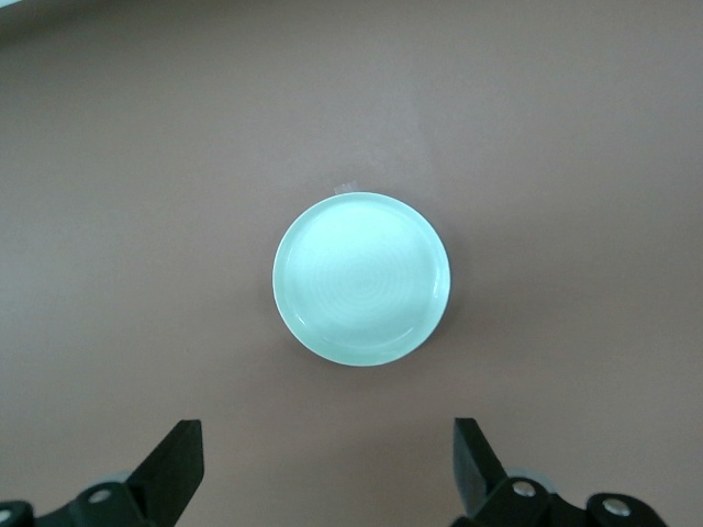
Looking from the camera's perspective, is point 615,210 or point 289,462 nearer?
point 615,210

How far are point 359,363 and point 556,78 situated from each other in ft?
1.161

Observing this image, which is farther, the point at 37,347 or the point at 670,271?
the point at 37,347

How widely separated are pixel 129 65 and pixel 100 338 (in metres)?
0.300

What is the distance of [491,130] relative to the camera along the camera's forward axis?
0.428 m

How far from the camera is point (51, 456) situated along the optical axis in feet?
1.678

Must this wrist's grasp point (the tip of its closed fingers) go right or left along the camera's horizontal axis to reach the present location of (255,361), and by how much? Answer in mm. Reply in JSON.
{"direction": "left", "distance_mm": 102}

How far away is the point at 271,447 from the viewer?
496 mm

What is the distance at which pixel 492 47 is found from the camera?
16.33 inches

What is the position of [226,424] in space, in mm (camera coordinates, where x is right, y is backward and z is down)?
(-149, -494, 182)

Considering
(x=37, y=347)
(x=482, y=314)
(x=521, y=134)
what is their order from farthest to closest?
(x=37, y=347)
(x=482, y=314)
(x=521, y=134)

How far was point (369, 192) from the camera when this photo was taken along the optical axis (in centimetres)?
44.5

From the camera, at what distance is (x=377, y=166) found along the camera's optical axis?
44.0 centimetres

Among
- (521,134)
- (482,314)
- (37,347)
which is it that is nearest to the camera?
(521,134)

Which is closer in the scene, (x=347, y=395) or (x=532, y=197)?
(x=532, y=197)

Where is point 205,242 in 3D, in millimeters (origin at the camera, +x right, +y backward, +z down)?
(-161, -460, -28)

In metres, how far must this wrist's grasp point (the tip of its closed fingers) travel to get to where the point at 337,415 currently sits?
0.339

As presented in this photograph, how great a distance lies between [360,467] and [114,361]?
12.21 inches

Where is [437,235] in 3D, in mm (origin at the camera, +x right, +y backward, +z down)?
(85, -437, -34)

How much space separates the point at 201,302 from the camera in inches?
18.57

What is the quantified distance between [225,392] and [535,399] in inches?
13.77

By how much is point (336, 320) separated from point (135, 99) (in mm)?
313

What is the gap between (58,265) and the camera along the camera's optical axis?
0.472 metres

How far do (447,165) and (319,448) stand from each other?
13.72 inches

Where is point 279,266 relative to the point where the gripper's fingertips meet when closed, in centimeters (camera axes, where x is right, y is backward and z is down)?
(-7.0, -28.8, -6.4)

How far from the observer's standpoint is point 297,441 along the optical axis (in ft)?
1.618

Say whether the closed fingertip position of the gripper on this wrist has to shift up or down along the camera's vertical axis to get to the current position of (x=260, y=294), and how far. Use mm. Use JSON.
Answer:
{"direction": "up", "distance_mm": 33}
